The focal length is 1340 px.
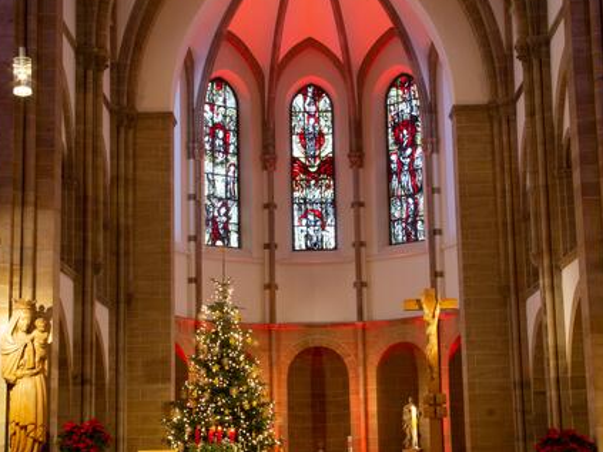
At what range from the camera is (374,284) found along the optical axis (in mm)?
38521

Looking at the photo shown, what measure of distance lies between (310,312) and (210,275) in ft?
10.8

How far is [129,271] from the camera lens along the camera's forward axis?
106ft

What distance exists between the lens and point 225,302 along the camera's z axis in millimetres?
27665

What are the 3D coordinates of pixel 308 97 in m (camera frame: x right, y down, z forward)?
(0.21, -3.85, 40.19)

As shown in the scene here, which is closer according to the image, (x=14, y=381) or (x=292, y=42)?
(x=14, y=381)

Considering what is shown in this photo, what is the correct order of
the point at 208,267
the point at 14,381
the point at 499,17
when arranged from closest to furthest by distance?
the point at 14,381, the point at 499,17, the point at 208,267

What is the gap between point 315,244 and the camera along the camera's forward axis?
39.6 m

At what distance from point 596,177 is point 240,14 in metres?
18.4

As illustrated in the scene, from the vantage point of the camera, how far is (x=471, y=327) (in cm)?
3222

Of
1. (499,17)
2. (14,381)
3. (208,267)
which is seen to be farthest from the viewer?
(208,267)

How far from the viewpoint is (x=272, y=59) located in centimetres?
3904

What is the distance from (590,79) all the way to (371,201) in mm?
17792

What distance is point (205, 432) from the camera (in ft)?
83.5

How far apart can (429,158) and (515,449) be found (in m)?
9.49

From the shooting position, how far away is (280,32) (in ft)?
126

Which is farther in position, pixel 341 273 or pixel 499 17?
pixel 341 273

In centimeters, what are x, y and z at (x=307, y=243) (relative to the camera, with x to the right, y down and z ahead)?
(17, 51, 3960)

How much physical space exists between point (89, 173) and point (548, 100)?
9646 millimetres

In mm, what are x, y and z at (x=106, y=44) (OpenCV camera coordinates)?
(-4182, -3878, 28719)

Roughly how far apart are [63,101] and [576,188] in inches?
409

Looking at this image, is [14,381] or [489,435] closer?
[14,381]

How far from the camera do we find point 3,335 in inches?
812
